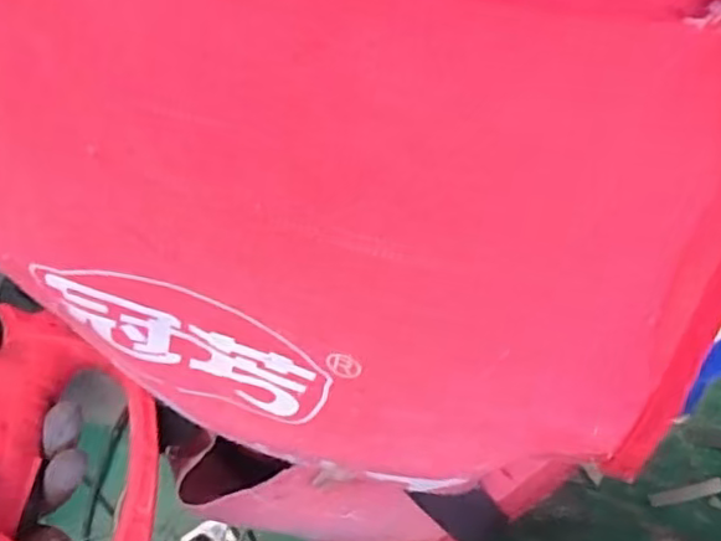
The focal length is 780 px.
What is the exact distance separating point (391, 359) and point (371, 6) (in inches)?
3.58

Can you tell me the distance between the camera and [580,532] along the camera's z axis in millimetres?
1164

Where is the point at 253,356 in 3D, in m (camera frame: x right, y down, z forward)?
(-0.032, 0.026, 0.230)

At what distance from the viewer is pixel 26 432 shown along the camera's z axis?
0.362 meters

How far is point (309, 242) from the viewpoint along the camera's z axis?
0.187 meters

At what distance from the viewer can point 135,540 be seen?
0.347 meters

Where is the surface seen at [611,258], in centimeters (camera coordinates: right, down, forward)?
(5.6, -0.2, 17.8)

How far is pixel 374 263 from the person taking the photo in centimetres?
18.6

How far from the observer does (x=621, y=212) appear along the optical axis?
17.1cm

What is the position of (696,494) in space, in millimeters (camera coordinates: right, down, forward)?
(528, 355, 1195)

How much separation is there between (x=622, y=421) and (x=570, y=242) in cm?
8.4

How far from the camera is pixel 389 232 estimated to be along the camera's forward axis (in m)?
0.180

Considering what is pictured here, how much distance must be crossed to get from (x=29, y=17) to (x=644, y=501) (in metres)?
1.210

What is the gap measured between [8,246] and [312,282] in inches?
3.84

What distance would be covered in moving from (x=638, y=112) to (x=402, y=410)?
0.106 meters

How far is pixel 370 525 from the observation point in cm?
40.5

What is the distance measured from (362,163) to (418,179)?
12 mm

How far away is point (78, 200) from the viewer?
20.4cm
